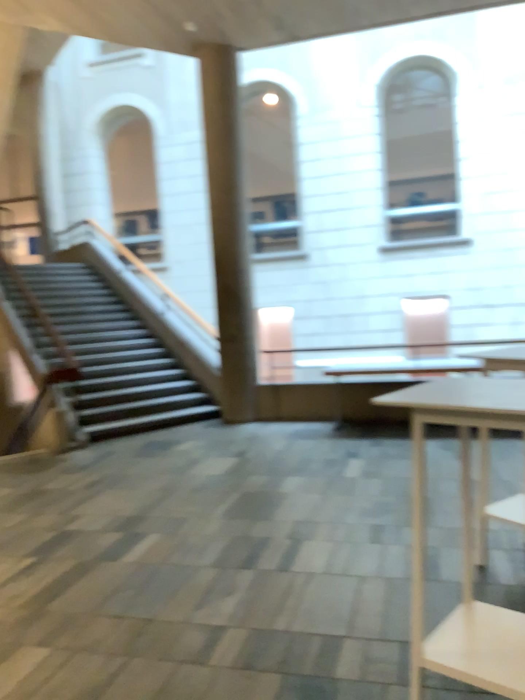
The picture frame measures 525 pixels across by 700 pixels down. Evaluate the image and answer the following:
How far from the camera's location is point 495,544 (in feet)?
10.7

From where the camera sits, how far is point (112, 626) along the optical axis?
2.85 m

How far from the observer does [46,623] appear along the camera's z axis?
115 inches

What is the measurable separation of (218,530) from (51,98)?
2899 millimetres

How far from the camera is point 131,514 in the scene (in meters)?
4.40

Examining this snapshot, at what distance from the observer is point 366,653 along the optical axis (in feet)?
8.23

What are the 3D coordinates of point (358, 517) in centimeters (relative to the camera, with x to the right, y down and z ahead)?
(65, 116, 407)

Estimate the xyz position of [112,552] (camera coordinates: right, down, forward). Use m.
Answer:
(-0.96, 1.29, 3.73)

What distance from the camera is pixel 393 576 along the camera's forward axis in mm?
3166

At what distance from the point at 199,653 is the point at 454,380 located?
5.39 feet

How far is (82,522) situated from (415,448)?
3109 mm

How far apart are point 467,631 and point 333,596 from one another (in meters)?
0.98

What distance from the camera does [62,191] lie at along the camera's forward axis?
3.31 meters

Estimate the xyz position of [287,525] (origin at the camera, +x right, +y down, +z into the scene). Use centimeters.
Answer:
(16, 120, 399)

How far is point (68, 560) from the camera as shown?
366cm

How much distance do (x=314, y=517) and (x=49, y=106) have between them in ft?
10.2

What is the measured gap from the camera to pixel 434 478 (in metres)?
4.56
